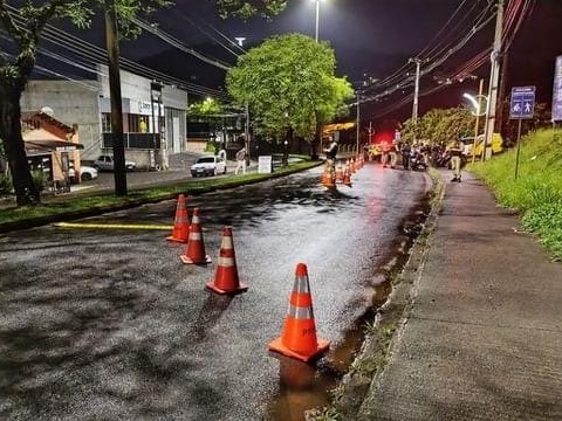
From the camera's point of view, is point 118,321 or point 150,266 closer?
point 118,321

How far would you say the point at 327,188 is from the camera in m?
17.3

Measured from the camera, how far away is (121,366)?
142 inches

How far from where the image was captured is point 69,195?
1969cm

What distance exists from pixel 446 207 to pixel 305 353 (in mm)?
9158

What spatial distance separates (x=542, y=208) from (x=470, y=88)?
178 ft

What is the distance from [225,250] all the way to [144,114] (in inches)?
1815

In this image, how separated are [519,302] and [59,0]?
12.0 m

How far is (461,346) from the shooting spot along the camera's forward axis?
3.83 m

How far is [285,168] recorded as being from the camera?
3131 cm

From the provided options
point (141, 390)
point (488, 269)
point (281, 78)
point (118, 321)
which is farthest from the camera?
point (281, 78)

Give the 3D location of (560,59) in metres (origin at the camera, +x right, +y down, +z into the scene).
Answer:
(10.19, -5.54, 16.87)

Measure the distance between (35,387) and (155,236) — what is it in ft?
17.0

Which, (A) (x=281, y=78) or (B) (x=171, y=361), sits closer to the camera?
(B) (x=171, y=361)

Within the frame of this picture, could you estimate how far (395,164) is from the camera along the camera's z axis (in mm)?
32263

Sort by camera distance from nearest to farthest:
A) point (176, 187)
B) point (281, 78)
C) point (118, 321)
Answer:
1. point (118, 321)
2. point (176, 187)
3. point (281, 78)

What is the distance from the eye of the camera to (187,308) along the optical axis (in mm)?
4890

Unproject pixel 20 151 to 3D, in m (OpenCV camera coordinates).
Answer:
(-6.74, -1.53, 11.47)

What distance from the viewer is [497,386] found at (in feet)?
10.5

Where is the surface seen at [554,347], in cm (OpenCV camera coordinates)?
(225, 113, 381)

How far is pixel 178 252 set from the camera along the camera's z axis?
721cm

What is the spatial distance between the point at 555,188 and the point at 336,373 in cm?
920
